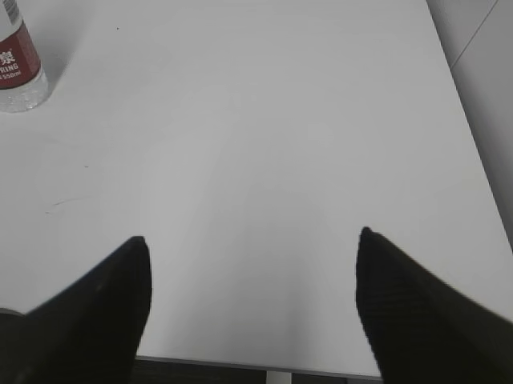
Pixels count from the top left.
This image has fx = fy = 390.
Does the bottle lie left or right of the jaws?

Left

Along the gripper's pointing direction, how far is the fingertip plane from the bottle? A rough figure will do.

307 mm

